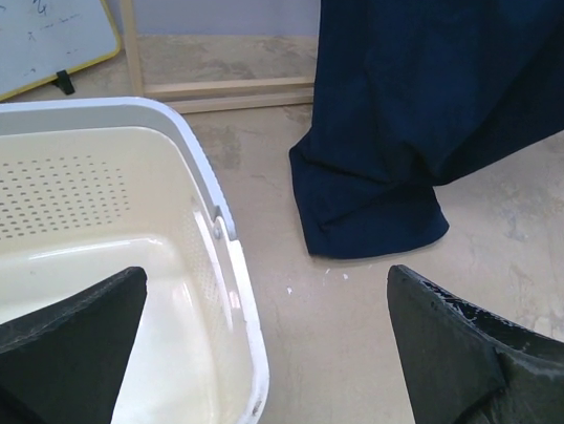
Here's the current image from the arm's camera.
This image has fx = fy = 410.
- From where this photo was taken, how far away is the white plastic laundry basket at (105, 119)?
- Around 0.315 m
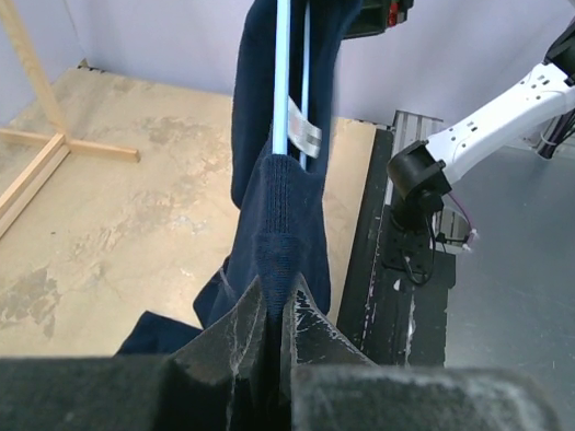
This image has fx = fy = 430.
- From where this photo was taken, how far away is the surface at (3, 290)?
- Around 0.614 m
